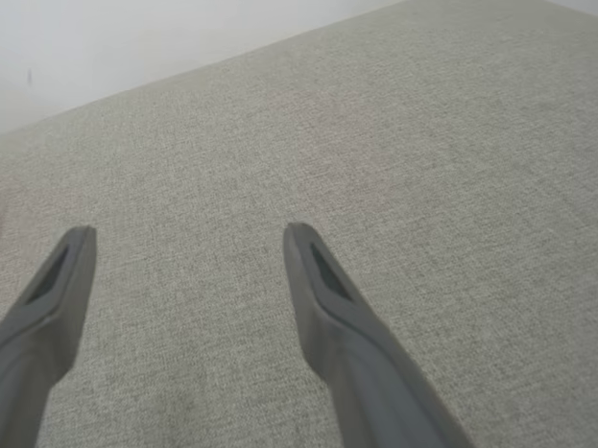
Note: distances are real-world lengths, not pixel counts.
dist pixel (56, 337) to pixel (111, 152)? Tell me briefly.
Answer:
That's roughly 9.2 inches.
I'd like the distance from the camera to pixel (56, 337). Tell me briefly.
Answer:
3.1 inches from the camera.
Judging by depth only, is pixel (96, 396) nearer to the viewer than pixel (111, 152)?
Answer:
Yes.
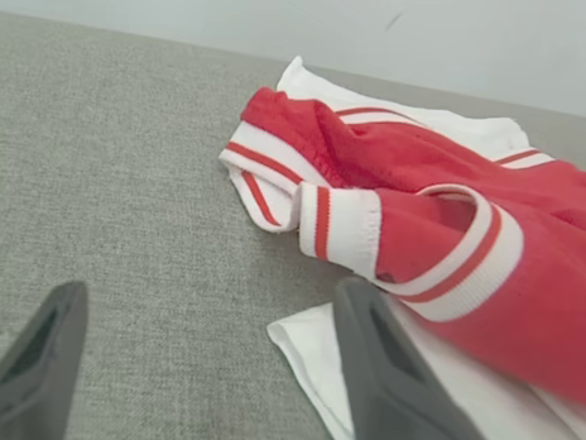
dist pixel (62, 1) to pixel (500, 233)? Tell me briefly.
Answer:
That's roughly 18.2 inches.
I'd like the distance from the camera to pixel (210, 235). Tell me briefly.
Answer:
8.5 inches from the camera.
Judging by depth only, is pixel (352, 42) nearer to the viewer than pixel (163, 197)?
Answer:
No.
